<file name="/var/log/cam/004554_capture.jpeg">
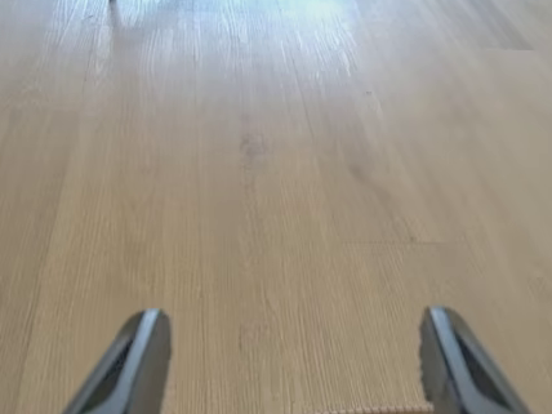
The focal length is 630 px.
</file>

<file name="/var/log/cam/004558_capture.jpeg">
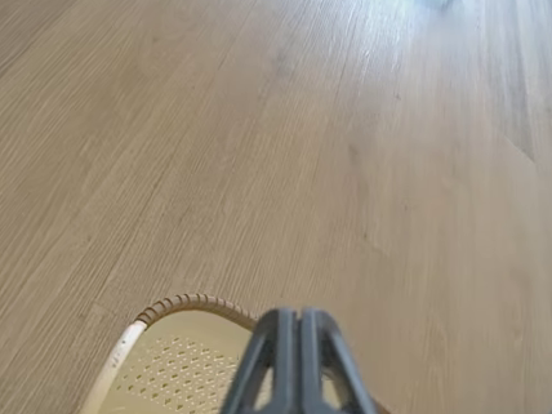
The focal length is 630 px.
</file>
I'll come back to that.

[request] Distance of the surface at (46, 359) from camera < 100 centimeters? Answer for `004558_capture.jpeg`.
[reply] Yes
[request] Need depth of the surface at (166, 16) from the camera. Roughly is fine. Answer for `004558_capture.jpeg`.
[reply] Looks like 90 centimeters.
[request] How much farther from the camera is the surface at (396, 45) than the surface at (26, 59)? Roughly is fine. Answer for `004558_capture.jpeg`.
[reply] 59 centimeters, approximately.
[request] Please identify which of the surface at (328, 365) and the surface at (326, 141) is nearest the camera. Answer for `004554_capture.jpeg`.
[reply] The surface at (328, 365) is closer to the camera.
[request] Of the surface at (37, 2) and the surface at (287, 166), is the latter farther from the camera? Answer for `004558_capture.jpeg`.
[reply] Yes
